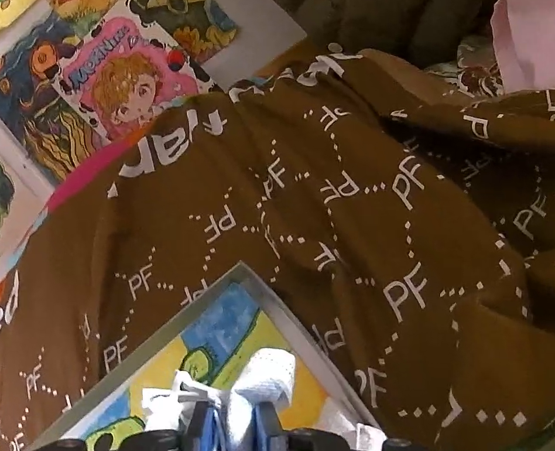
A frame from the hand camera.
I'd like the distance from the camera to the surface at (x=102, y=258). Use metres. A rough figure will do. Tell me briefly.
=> Roughly 0.42 meters from the viewpoint.
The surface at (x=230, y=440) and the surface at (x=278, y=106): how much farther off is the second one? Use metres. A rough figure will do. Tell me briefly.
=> Estimated 0.31 meters.
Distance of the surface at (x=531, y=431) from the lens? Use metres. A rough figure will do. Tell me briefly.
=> Somewhere near 0.13 meters.
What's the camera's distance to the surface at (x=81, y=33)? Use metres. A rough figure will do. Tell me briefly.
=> Maybe 0.81 meters.
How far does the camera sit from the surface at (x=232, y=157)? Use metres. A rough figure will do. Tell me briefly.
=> Approximately 0.42 meters.
